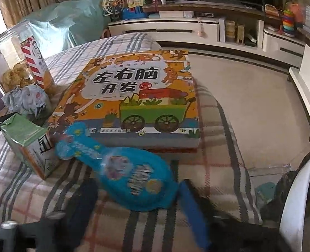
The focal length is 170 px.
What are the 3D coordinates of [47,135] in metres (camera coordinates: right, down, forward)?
(-0.099, 0.007, 0.137)

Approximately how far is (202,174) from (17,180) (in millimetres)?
192

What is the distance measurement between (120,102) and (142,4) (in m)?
1.75

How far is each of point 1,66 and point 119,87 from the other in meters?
0.21

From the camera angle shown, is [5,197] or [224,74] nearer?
[5,197]

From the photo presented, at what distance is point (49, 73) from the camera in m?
0.25

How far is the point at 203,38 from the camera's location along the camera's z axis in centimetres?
133.7

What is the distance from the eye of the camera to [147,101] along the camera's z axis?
6.47 inches

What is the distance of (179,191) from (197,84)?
0.15 metres

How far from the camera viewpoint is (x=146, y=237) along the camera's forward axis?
0.310ft

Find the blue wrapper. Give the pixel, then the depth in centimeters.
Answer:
(134, 178), 11.3 centimeters

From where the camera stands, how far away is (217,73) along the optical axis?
1.19 meters

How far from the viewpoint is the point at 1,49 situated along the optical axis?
16.1cm

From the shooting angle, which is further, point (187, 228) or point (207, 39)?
point (207, 39)

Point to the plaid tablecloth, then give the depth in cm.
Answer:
[148,239], 9.3 cm

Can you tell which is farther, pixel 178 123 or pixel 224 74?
pixel 224 74

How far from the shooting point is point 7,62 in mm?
176

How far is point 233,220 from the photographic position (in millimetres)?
69

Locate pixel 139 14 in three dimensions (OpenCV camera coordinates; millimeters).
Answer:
(-127, -1122, 1465)
